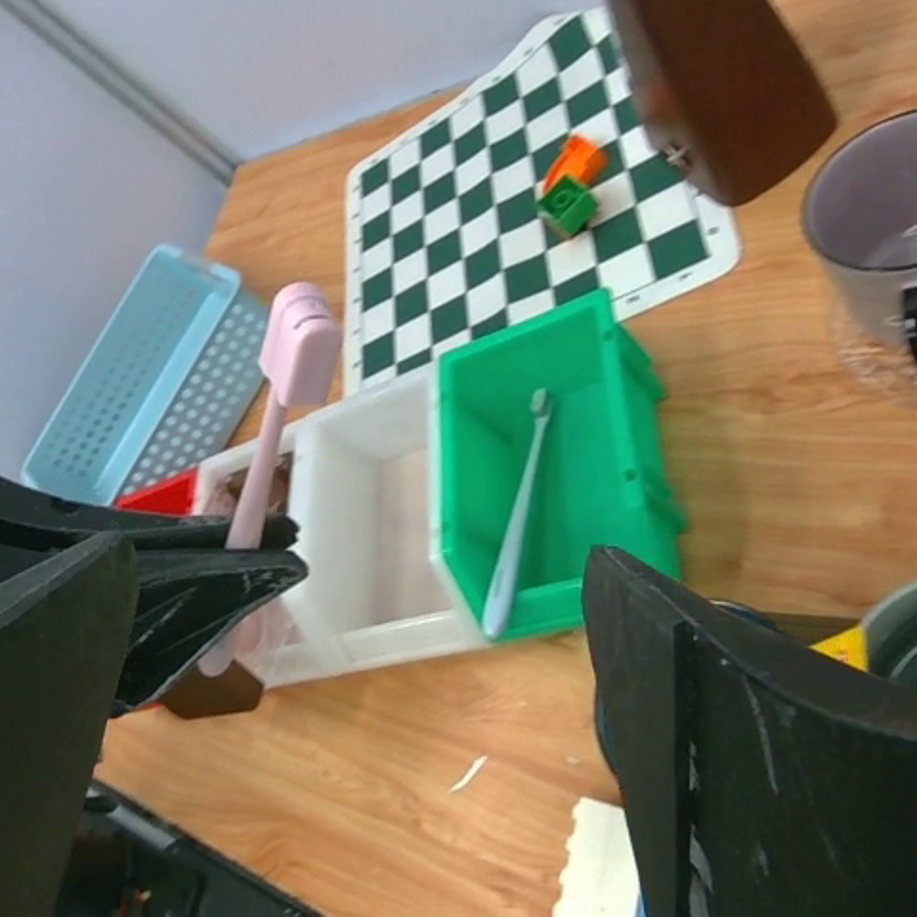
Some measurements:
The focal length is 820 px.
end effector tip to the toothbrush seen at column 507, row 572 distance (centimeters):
33.5
